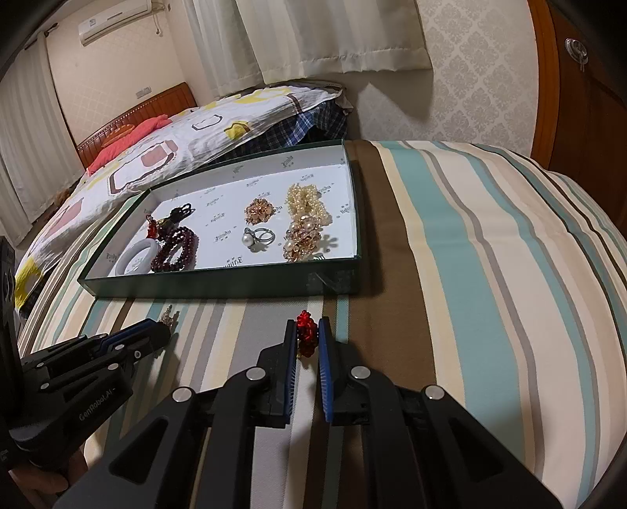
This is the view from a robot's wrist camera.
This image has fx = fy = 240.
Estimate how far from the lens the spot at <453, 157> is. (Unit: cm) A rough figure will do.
26
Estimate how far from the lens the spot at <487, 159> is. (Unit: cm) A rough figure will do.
25
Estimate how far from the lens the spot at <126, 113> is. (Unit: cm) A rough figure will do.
156
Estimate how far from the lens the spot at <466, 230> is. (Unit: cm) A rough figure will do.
18
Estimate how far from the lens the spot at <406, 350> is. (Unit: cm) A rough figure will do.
12
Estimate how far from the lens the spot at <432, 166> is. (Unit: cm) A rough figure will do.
25
